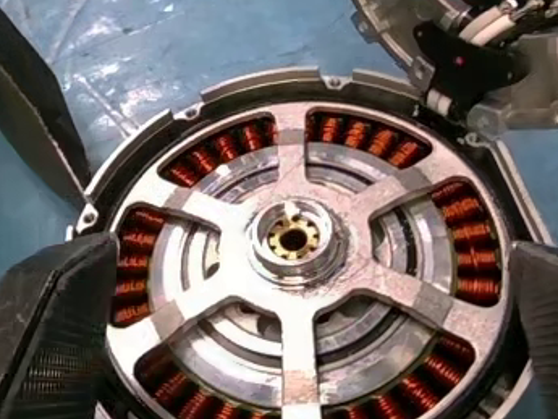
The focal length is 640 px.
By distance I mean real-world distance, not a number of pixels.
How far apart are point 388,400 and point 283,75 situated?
0.244ft

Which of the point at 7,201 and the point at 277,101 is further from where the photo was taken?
the point at 7,201

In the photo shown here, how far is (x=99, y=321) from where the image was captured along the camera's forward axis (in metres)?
0.090

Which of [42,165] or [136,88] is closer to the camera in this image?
[42,165]

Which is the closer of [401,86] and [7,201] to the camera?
[401,86]

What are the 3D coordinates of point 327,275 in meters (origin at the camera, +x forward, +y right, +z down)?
(0.120, 0.009, 0.012)

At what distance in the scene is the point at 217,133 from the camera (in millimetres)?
142

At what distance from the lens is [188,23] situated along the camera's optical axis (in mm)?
224

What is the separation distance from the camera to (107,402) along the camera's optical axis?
11.3 centimetres

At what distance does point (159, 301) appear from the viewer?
0.402ft

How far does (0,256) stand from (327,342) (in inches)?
4.11

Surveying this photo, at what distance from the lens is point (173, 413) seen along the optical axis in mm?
111

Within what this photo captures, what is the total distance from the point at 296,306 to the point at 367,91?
0.054 metres

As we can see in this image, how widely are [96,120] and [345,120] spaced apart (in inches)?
3.63

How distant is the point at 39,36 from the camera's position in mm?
228

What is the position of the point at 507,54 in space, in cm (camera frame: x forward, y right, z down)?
(12.0, 4.2, -2.9)

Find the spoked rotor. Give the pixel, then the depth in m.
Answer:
(293,237), 0.127 m

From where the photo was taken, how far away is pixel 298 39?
0.693 feet
